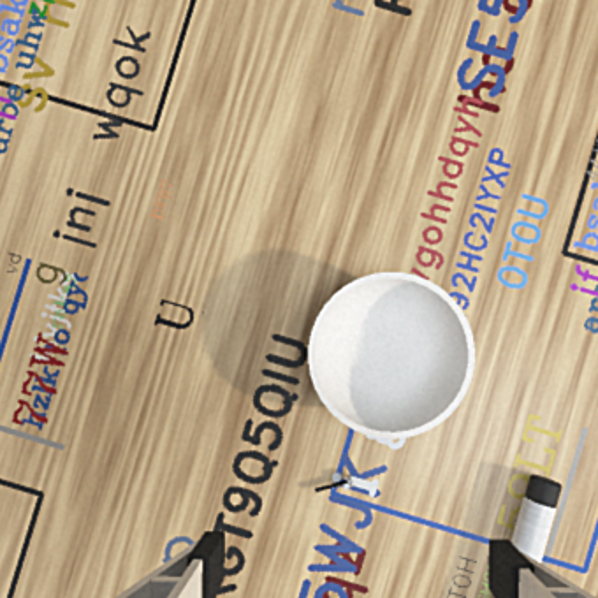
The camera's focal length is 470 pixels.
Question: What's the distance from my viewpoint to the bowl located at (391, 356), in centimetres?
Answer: 24.9

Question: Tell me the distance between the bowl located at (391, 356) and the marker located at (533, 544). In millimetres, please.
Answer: 121

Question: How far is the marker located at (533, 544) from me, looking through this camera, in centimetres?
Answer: 22.1

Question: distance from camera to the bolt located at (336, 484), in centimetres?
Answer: 24.2

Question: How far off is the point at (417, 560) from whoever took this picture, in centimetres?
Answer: 23.9

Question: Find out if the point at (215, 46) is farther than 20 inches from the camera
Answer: Nope.

